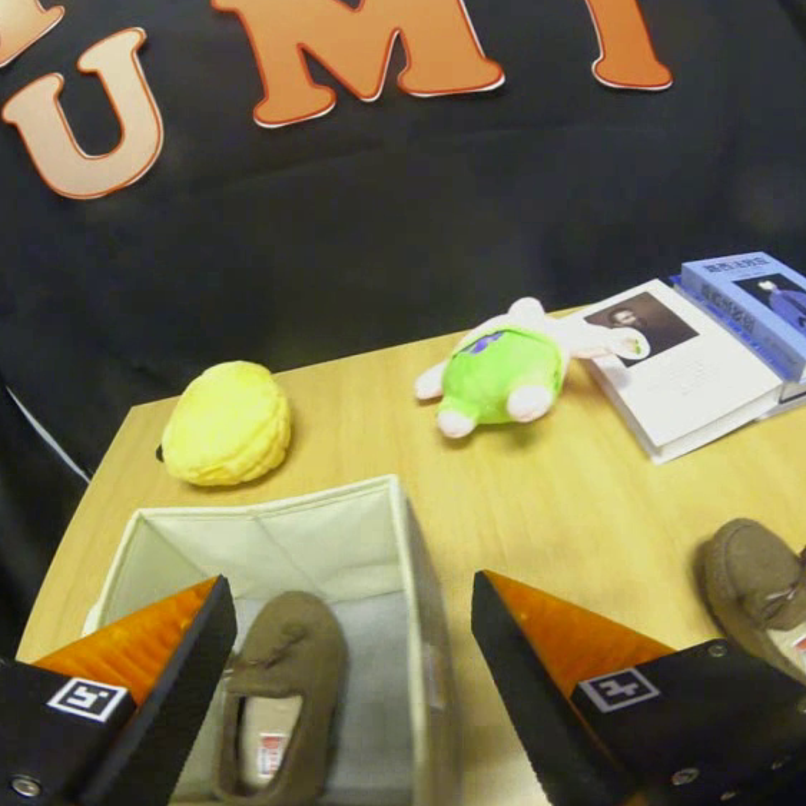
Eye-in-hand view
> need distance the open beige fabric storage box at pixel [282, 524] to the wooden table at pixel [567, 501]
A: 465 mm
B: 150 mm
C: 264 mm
C
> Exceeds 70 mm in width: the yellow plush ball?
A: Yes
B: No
A
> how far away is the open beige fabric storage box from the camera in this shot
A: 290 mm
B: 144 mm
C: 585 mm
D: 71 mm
A
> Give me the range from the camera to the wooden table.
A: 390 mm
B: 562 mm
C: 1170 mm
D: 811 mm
A
